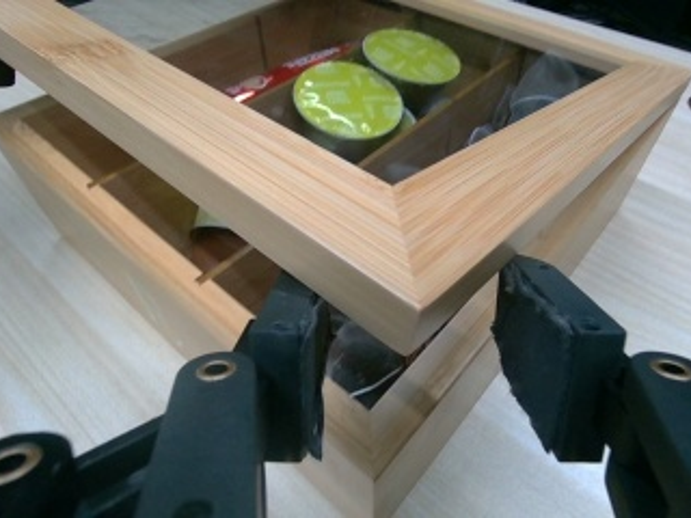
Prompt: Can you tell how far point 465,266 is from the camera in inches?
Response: Approximately 3.1 inches.

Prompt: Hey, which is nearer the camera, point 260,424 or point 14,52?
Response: That's point 260,424.

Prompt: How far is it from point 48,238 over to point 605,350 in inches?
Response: It's about 11.4 inches.

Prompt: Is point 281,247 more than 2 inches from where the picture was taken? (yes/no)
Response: yes

